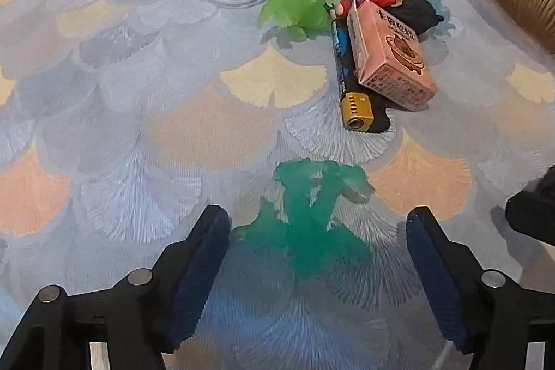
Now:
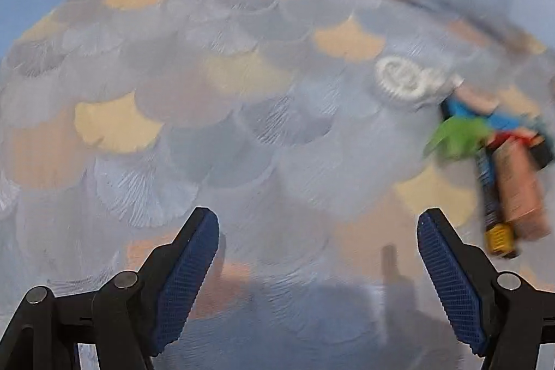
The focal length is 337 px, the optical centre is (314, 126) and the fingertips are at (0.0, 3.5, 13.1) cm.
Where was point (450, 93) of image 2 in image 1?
out of view
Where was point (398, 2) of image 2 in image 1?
out of view
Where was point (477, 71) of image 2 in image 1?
out of view
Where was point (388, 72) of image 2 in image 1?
out of view
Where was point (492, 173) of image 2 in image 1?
[346, 42]
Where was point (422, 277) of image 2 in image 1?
[248, 161]
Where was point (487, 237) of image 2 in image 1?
[340, 110]
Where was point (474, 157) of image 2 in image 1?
[326, 33]
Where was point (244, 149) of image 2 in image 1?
[75, 77]
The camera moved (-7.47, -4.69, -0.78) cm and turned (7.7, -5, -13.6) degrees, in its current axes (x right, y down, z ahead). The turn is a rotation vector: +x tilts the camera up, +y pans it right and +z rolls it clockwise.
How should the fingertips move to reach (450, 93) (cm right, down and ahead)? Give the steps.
Match in image 1: out of view, so can't triangulate
Depth by eye ~ 23.9 cm
Right of the camera ~ 10.3 cm
Down from the camera ~ -2.5 cm
Offset = (right, down, depth) - fingertips = (10.3, -2.5, 23.9) - (0.0, 3.5, 13.1) = (10.3, -6.0, 10.8) cm
Between the fingers? no
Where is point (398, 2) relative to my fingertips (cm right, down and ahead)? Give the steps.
Match in image 1: out of view, so can't triangulate
Depth by eye ~ 31.3 cm
Right of the camera ~ 8.4 cm
Down from the camera ~ -12.3 cm
Offset = (right, down, depth) - fingertips = (8.4, -12.3, 31.3) - (0.0, 3.5, 13.1) = (8.4, -15.8, 18.2) cm
Between the fingers? no
